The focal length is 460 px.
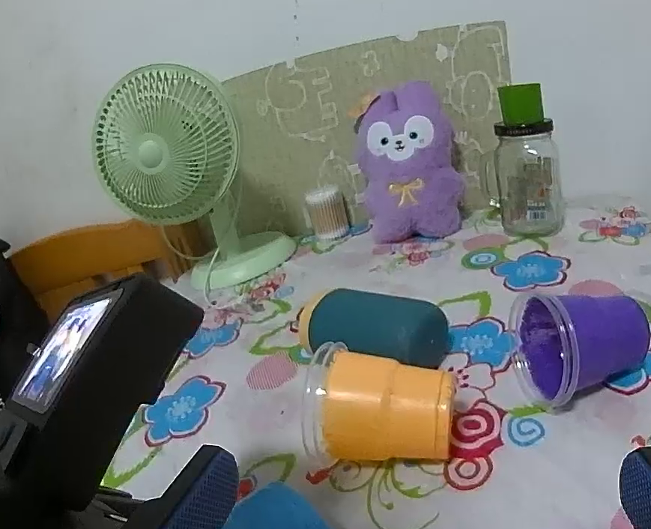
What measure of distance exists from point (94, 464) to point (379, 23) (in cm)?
66.0

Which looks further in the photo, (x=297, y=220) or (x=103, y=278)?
(x=103, y=278)

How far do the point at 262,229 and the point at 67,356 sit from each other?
680mm

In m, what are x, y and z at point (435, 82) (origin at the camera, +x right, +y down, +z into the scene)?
(0.148, -0.269, 0.623)

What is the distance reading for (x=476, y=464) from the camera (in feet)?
0.786

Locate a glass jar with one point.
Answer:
(530, 181)

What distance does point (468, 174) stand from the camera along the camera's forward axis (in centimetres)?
66.0

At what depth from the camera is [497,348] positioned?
338 millimetres

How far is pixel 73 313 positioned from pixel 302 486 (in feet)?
0.596

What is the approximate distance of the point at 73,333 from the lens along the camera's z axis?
138 mm

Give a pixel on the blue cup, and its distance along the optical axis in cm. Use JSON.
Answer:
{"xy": [275, 526], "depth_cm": 18.3}

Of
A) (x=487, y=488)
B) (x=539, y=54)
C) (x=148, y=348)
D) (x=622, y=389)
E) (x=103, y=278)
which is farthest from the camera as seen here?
(x=103, y=278)

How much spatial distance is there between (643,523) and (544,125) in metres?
0.490

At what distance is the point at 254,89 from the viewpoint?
0.705m

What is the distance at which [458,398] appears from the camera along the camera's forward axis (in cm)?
29.9

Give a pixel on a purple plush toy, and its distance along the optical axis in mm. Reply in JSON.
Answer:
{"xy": [410, 159], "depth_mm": 582}

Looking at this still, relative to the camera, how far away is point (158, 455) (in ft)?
1.109

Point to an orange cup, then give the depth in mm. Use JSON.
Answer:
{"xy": [383, 406], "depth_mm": 239}

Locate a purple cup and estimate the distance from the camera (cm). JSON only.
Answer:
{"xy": [582, 346], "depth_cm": 22.8}

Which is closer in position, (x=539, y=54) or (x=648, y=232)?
(x=648, y=232)

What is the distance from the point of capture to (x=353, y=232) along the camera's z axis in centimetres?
71.1

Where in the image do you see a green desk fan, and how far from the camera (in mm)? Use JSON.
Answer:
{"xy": [170, 166], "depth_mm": 556}

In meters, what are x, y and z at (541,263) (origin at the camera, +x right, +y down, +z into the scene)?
(0.227, -0.004, 0.451)
